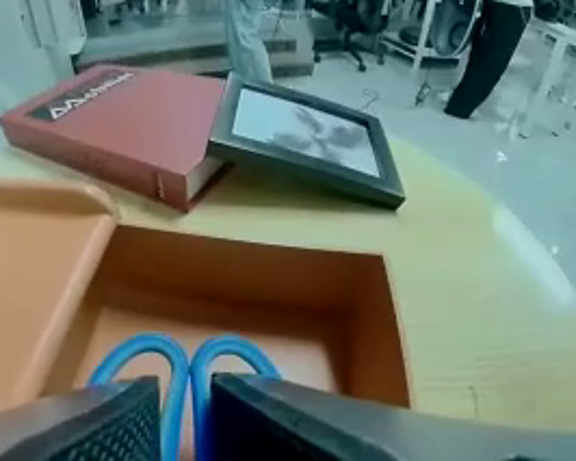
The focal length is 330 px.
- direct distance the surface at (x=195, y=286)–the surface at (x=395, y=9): 3.592 metres
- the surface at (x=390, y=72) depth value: 2.644 metres
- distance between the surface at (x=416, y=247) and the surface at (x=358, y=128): 0.125 metres
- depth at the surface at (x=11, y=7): 0.863 metres
